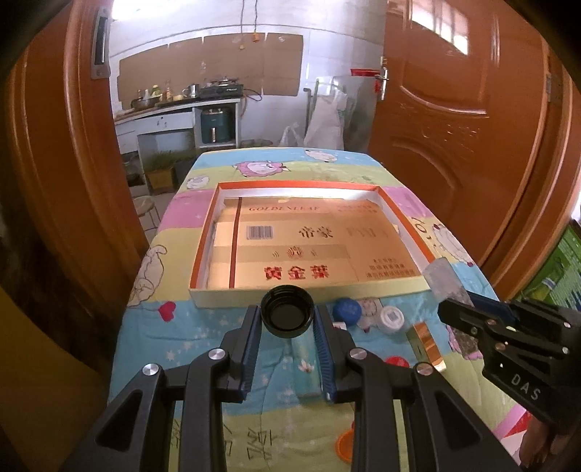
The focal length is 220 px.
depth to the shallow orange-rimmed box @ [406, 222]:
31.6 centimetres.
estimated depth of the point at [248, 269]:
26.1 centimetres.
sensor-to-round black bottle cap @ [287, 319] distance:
12.3 centimetres.
